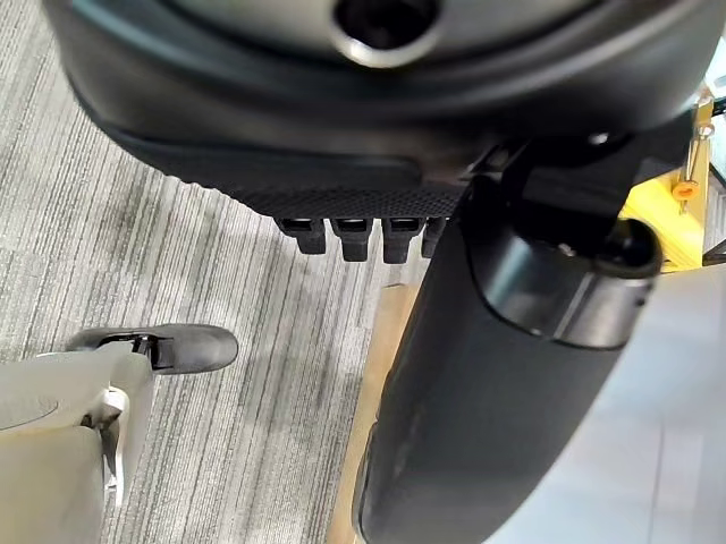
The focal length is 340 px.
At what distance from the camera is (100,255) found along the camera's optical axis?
1.426ft

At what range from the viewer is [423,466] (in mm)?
69

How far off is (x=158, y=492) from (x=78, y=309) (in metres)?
0.259

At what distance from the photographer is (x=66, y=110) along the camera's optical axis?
0.425m

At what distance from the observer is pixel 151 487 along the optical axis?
454 mm

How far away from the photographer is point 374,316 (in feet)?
1.983

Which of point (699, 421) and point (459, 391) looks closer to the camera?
point (459, 391)

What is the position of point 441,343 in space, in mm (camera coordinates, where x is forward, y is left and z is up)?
(62, -11, -10)

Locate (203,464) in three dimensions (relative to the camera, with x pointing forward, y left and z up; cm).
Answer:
(48.1, 24.6, -24.8)

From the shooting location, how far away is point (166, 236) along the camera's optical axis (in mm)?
463

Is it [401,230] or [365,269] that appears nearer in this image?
[401,230]

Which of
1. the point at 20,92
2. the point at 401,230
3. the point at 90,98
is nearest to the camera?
the point at 90,98

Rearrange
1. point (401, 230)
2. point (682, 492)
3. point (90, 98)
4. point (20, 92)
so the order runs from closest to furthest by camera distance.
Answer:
point (90, 98) < point (401, 230) < point (682, 492) < point (20, 92)

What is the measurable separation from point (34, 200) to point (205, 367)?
0.286m

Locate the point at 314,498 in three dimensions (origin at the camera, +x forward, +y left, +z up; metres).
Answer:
(0.546, 0.104, -0.335)

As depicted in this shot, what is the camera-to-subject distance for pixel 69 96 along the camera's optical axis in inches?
16.79

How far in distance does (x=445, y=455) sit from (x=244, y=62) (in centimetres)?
7.3

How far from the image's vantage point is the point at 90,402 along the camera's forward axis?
7.81 inches

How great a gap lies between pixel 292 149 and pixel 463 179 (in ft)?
0.100

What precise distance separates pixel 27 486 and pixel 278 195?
0.555 ft

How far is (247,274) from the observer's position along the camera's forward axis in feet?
1.663

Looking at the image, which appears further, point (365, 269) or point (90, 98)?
point (365, 269)

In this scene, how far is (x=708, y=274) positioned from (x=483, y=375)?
12.28 inches
